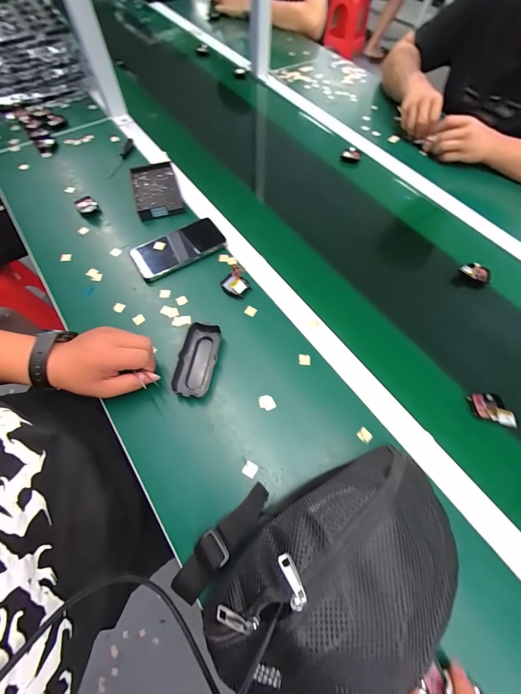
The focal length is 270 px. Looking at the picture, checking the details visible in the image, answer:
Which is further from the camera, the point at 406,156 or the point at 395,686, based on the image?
the point at 406,156

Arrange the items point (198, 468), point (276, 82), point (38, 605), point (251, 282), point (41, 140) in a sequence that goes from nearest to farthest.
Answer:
point (38, 605)
point (198, 468)
point (251, 282)
point (41, 140)
point (276, 82)

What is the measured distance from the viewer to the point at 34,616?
0.206 metres

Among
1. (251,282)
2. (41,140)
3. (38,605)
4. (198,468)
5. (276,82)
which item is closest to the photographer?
(38,605)

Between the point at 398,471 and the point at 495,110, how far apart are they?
983 millimetres

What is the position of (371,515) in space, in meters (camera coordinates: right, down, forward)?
(0.106, 0.160, 0.260)

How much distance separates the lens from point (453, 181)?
26.80 inches

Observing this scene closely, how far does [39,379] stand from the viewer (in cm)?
33.3

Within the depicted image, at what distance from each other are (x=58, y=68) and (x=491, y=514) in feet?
4.030

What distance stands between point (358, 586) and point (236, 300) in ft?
1.253

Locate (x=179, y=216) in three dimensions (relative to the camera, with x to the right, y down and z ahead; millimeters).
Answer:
(-164, -262, 551)

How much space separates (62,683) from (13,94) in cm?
107.6

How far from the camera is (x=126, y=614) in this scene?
82.6 centimetres

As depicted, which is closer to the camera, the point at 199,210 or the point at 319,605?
the point at 319,605

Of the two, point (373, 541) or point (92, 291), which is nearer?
point (373, 541)

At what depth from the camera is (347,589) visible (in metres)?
0.231

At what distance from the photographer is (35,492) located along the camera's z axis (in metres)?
0.251

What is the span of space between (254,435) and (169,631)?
896mm

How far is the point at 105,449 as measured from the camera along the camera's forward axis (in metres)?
0.459

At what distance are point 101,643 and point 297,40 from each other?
6.699 feet

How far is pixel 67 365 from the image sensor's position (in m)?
0.331

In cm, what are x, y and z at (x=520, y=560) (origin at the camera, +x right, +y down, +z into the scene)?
(30.3, 25.0, 31.9)

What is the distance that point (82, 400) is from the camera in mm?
509
